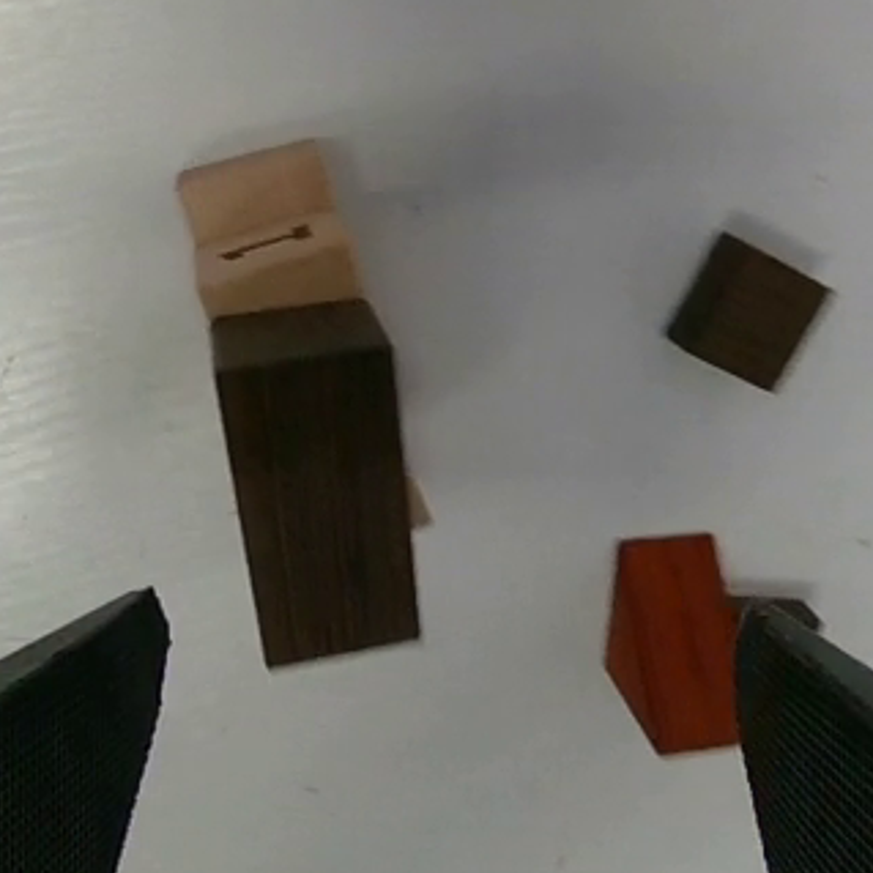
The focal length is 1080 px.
Operator: width of the dark brown wooden block at 305,373? Use millimeters. Format: JSON
Robot: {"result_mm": 28}
Operator: What is the true length of the dark brown wooden block at 305,373, not its size in pixels? Use millimeters. Format: JSON
Robot: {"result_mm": 63}
